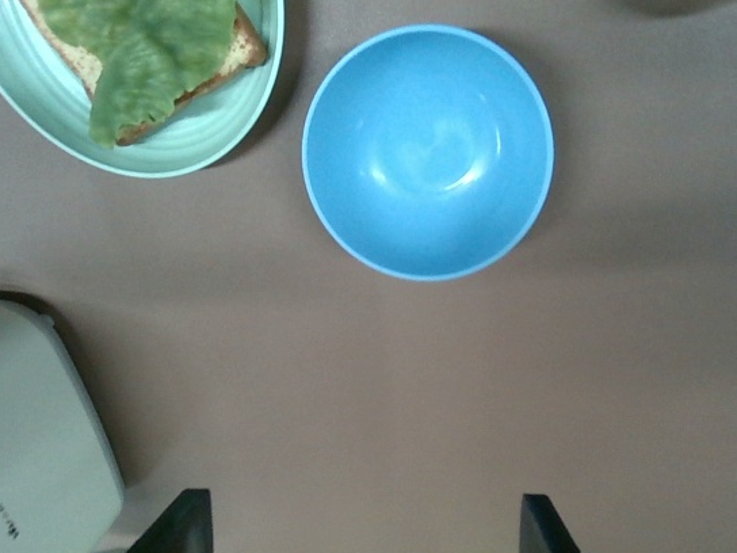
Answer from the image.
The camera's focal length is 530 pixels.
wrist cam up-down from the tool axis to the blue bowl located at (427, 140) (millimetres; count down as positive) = -159
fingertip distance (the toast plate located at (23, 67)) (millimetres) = 354
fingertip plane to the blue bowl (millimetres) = 168
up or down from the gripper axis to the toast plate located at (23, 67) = up
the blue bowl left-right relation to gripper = right
